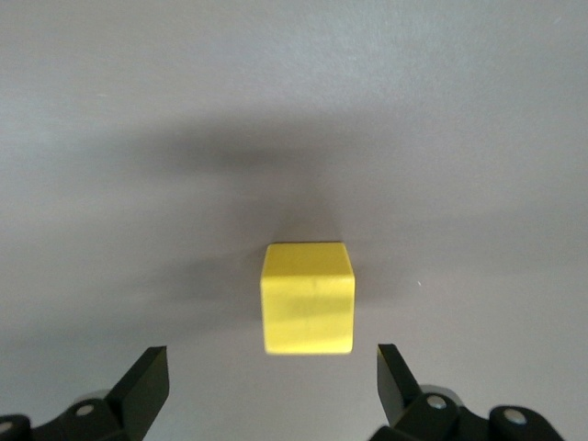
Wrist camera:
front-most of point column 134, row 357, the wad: Can't see any wad
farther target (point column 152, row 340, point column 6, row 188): Point column 152, row 340
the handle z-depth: Not in frame
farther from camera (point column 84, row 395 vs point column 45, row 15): Point column 84, row 395
